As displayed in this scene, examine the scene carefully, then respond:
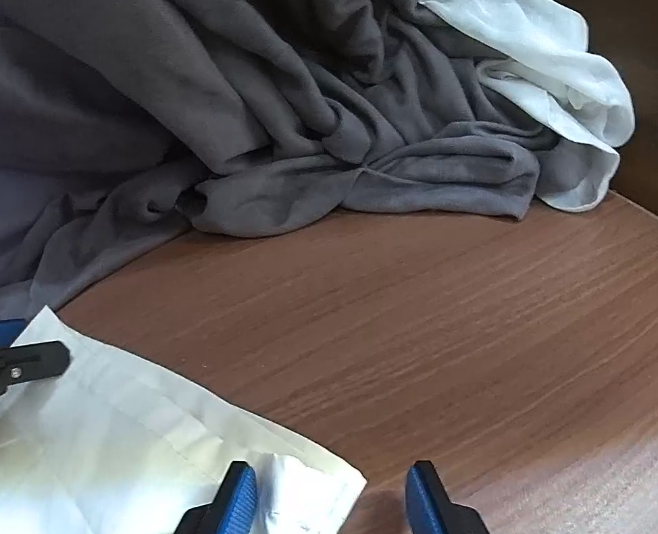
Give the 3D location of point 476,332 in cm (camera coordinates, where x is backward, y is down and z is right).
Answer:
(-18.1, 2.8, 6.7)

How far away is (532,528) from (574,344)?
0.090 m

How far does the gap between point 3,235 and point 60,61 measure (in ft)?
0.550

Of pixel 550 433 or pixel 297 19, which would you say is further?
pixel 297 19

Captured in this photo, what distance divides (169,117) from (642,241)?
0.303 m

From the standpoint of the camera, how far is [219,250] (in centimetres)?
27.6

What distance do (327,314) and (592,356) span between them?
0.422 ft

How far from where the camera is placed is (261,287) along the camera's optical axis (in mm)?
233

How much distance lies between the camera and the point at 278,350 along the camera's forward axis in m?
0.192

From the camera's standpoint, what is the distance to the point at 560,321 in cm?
17.8

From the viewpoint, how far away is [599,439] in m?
0.127

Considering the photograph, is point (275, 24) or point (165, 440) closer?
point (165, 440)

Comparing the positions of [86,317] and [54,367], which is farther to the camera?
[86,317]

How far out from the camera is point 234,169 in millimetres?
272

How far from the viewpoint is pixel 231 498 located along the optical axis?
93 millimetres

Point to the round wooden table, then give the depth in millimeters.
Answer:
[528, 366], 160 millimeters

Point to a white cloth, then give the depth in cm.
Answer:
[548,63], 21.4 cm

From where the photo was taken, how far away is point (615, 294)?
18.6cm

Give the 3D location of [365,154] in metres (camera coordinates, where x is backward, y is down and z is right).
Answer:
(-0.269, -0.075, 0.024)
